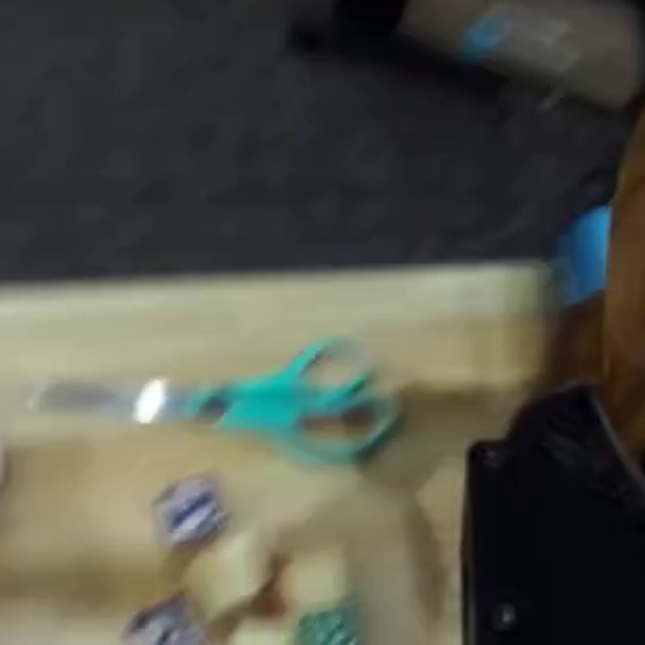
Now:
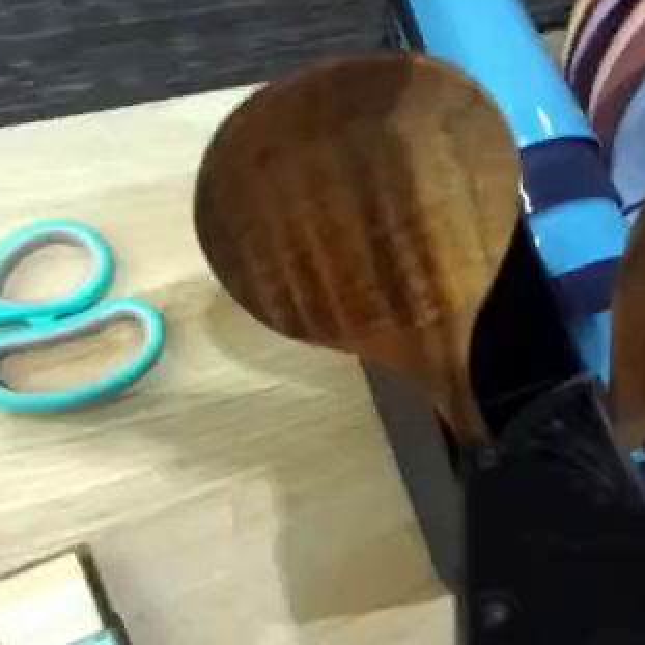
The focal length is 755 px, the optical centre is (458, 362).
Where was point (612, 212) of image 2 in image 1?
out of view
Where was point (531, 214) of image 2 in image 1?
out of view
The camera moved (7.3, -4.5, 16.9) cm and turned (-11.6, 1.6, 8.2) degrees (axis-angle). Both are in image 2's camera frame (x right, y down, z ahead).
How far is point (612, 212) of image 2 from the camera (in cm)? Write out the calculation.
In image 1: out of view, so can't triangulate
Estimated depth ≈ 32.0 cm
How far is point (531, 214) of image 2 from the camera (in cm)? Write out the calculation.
In image 1: out of view, so can't triangulate
Estimated depth ≈ 30.8 cm
